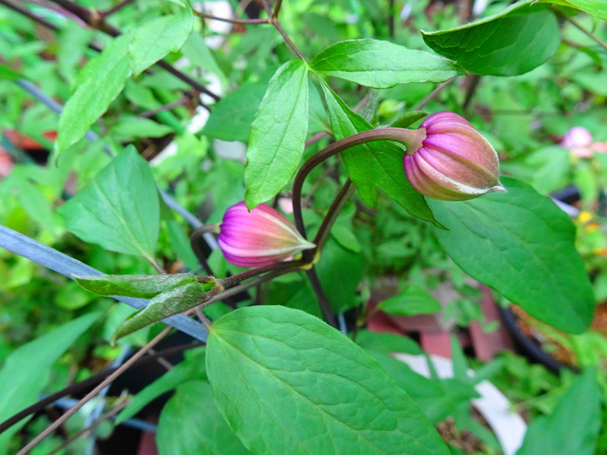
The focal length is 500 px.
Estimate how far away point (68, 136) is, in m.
0.123
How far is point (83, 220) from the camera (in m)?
0.168
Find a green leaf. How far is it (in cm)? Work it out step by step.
Location: (520, 252)
Endpoints: (429, 199), (593, 313)
Size in pixels = √((593 - 429)² + (313 - 199)²) = 200 px
Physical size ≈ 5.8 cm
Depth = focal length × physical size / size in pixels = 500 × 5.8 / 200 = 14.5 cm
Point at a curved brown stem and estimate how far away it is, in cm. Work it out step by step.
Location: (337, 148)
Endpoints: (291, 196), (418, 130)
Size in pixels = √((418 - 291)² + (196 - 130)²) = 143 px
Physical size ≈ 3.1 cm
Depth = focal length × physical size / size in pixels = 500 × 3.1 / 143 = 10.8 cm
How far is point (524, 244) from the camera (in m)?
0.145
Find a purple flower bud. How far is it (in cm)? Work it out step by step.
Location: (451, 160)
Endpoints: (418, 142), (505, 189)
Size in pixels = √((505 - 418)² + (189 - 142)²) = 99 px
Physical size ≈ 2.2 cm
Depth = focal length × physical size / size in pixels = 500 × 2.2 / 99 = 11.1 cm
